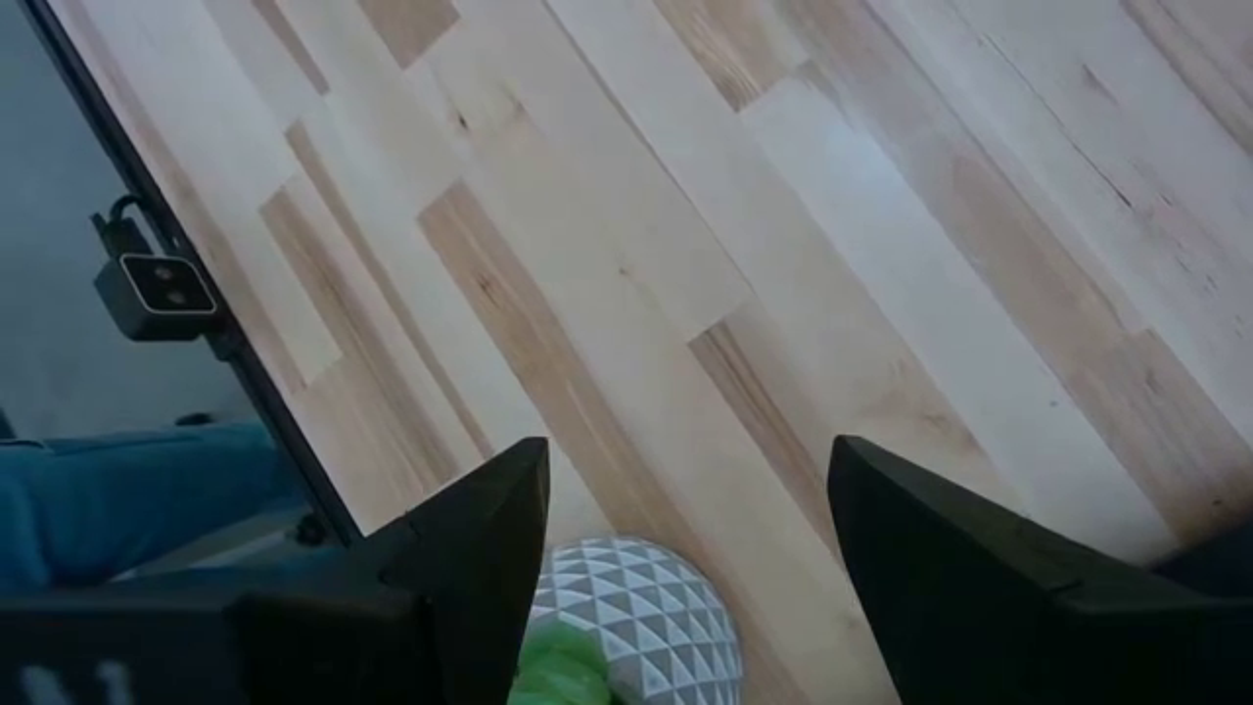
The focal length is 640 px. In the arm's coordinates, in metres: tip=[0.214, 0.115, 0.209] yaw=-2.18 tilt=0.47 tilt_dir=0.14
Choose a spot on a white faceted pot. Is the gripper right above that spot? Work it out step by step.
White faceted pot: pixel (627, 617)
Going straight down, the gripper lands at: (800, 386)
Error right in the image ~ -0.057 m
Error up in the image ~ -0.086 m
Image right, in the arm's axes = (cos(yaw), sin(yaw)) = (cos(-2.18), sin(-2.18)) = (-0.572, -0.820)
Image up, in the arm's axes = (-sin(yaw), cos(yaw)) = (0.820, -0.572)
Move = error right * image right + error up * image up = -0.057 * (-0.572, -0.820) + (-0.086) * (0.820, -0.572) = (-0.038, 0.096) m
Target = tip + move = (0.214, 0.115) + (-0.038, 0.096) = (0.176, 0.211) m
Length of the move = sqrt((-0.038)**2 + 0.096**2) = 0.103 m
Lined up (within 0.02 m)? 0.103 >= 0.02, so no
